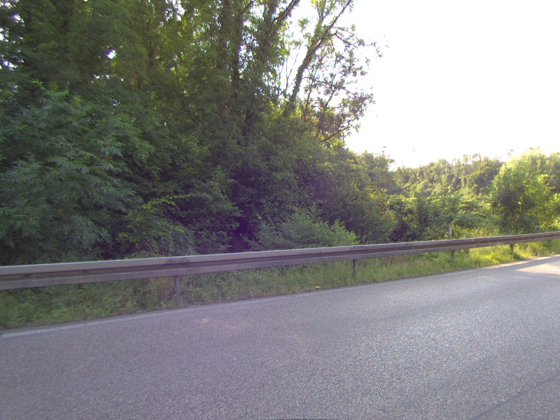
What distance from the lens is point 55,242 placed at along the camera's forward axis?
658 centimetres

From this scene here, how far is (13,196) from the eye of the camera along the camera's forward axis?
5.62m

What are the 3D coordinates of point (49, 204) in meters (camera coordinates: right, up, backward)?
(-4.22, 0.09, -6.64)

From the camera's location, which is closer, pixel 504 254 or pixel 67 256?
pixel 67 256

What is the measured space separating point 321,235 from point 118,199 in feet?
21.5

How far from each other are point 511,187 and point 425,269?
13200mm

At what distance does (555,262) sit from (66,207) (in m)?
13.2

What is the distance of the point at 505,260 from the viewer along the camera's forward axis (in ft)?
34.3

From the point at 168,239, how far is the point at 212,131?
22.3ft

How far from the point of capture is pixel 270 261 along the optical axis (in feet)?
21.9

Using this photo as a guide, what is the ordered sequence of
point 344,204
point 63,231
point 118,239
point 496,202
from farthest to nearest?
point 496,202
point 344,204
point 118,239
point 63,231

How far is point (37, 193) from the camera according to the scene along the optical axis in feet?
19.6

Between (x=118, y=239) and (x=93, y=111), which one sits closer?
(x=118, y=239)

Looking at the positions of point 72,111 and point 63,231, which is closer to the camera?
point 63,231

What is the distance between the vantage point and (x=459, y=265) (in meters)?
9.84

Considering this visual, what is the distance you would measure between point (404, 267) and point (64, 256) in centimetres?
747

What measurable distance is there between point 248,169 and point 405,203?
14185mm

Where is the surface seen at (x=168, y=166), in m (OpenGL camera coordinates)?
(-4.85, 1.83, -15.43)

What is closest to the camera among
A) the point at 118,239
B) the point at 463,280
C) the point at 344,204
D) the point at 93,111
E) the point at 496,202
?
the point at 463,280

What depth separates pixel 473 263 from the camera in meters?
10.0

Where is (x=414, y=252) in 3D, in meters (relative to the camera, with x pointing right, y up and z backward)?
(4.07, -1.23, -10.16)

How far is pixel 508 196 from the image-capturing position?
698 inches

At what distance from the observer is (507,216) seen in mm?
17677
